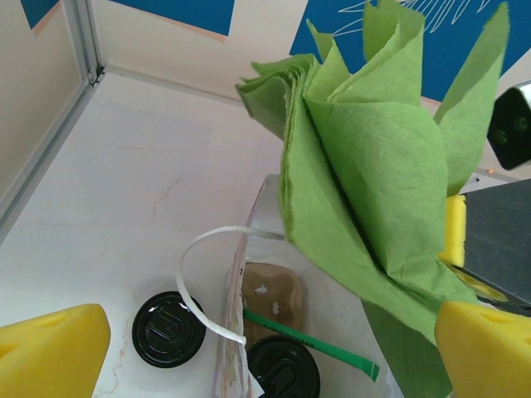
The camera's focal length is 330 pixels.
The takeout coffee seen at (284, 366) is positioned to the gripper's right.
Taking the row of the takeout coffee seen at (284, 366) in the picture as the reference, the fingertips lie above it.
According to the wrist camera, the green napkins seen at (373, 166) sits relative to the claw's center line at 3.3 cm up.
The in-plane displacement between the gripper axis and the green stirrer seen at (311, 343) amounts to 4.7 cm to the right and 22.4 cm down.
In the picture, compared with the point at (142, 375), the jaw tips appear higher.
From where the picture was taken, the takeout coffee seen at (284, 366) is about 33.9 cm away.
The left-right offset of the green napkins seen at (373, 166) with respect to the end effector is 3.5 cm to the right.
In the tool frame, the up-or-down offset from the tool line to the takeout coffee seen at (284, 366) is 23.4 cm down.
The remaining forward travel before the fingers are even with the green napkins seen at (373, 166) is 3.7 cm.
